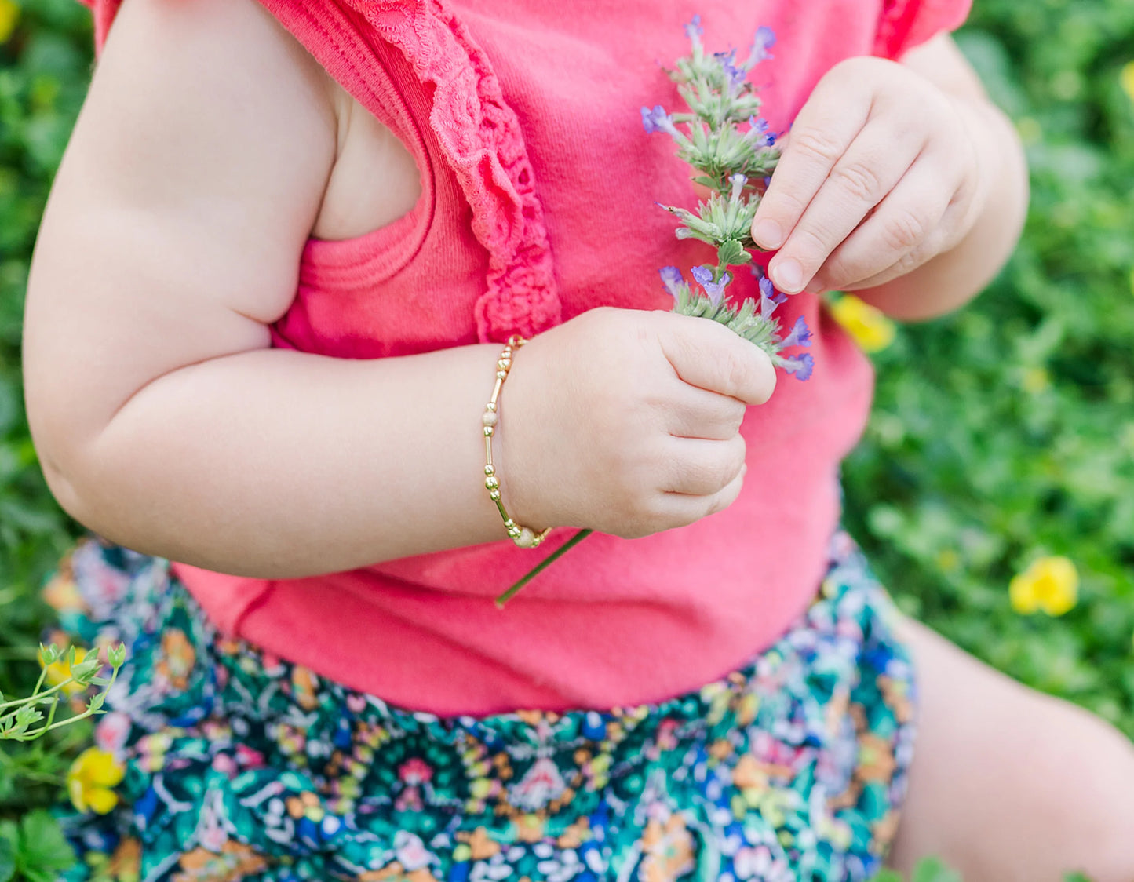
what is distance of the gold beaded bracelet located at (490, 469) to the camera Its depth is about 288 millimetres.
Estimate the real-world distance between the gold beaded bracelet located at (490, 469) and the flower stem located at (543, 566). That's roughly 24 millimetres.
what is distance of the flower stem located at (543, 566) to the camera Its depth is about 299 millimetres.
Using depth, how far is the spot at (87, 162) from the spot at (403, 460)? Around 81 millimetres, point to point.
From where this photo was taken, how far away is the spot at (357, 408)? It's roughly 295 millimetres from the lens.
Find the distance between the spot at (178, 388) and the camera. I'd say 291 millimetres.
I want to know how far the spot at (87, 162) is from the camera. 281 millimetres.
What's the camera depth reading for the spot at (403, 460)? It's 292 millimetres away.
